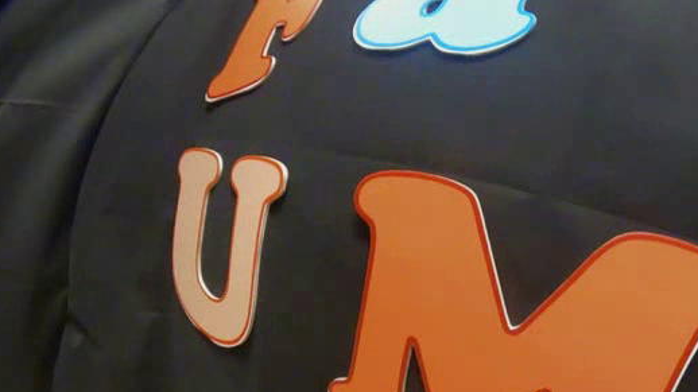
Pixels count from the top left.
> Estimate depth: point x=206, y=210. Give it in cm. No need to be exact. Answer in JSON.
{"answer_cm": 58}
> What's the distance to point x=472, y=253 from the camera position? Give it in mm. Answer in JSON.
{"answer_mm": 316}
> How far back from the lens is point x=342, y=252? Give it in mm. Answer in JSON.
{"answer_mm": 404}
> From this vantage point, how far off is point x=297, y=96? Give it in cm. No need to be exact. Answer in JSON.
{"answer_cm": 50}
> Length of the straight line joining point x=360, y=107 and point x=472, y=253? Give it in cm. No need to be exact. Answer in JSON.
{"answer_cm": 21}
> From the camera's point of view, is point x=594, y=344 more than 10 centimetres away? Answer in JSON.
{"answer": true}
